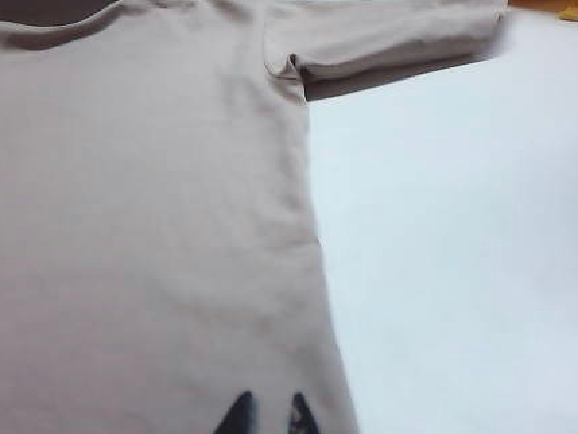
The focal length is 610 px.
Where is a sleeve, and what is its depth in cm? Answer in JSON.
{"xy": [319, 39], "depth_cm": 57.0}
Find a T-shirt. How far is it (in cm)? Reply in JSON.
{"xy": [107, 271], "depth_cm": 35.0}
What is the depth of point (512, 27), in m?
0.56
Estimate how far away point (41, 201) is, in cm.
41.8
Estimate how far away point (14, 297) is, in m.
0.34
